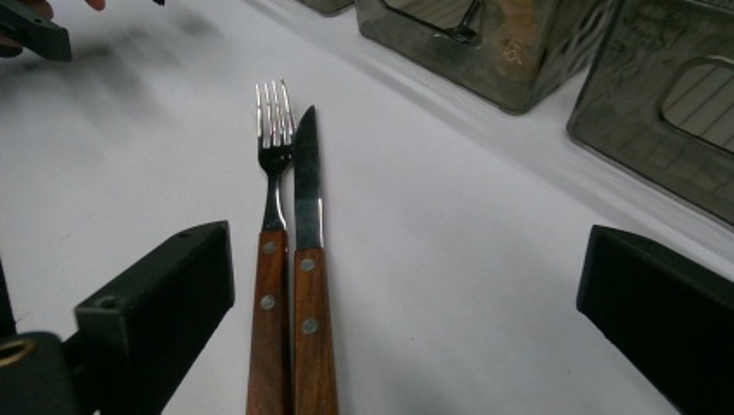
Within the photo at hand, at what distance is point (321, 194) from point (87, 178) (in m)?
0.149

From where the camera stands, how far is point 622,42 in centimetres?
15.1

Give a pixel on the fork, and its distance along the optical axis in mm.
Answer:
[272,215], 184 mm

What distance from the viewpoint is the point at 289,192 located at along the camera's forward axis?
19.8 centimetres

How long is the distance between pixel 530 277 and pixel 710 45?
4.05 inches

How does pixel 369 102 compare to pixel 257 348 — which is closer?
pixel 257 348

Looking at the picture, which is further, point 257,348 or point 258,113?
point 258,113

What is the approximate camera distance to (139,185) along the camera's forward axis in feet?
0.711

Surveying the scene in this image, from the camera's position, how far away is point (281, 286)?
15.7 cm

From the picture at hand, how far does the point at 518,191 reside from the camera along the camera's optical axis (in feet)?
0.597

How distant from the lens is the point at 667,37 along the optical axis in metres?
0.138

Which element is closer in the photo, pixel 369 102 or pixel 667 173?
pixel 667 173

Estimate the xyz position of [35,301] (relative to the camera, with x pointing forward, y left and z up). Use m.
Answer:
(0.178, 0.158, -0.044)

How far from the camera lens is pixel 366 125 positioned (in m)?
0.223

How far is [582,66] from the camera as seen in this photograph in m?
0.228

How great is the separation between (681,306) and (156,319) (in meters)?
0.092

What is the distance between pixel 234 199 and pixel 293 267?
0.058 meters

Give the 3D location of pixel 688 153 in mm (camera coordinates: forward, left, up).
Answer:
(154, -134, 23)
